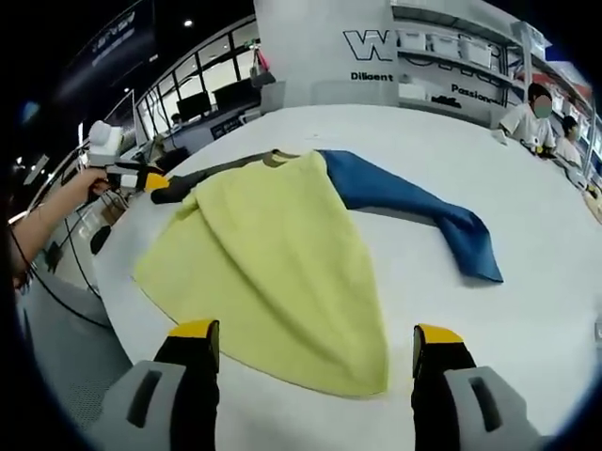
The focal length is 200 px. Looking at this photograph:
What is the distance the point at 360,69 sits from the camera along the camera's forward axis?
5.836ft

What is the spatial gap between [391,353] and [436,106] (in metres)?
2.13

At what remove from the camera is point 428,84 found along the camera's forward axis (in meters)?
1.40

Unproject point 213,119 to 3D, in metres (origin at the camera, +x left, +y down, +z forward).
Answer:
(1.088, -1.284, 1.727)

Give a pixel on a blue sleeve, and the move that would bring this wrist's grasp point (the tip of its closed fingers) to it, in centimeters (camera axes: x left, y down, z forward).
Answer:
(405, 195), offset (-10.8, -10.6, 10.2)

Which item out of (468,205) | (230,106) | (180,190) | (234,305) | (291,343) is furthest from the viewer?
(230,106)

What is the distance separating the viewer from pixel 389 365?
114 millimetres

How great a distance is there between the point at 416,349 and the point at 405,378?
51mm

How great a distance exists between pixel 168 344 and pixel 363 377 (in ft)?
0.41

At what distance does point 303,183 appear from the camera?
0.28 m

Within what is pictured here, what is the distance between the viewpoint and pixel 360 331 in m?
0.14

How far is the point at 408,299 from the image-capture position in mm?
150

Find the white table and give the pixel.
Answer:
(527, 310)

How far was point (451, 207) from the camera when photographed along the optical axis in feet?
0.64

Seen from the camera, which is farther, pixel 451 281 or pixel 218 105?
pixel 218 105

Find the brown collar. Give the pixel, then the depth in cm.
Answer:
(272,161), 37.4 cm

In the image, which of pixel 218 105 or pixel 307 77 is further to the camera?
pixel 218 105

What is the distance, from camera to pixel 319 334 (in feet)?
0.45

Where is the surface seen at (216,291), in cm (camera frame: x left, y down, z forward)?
(9.5, 5.6, 17.7)

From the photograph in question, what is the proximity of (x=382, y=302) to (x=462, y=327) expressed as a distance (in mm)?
79

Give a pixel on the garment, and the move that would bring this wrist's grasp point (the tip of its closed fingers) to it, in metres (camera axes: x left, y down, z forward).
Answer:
(282, 255), offset (0.041, -0.035, 0.071)
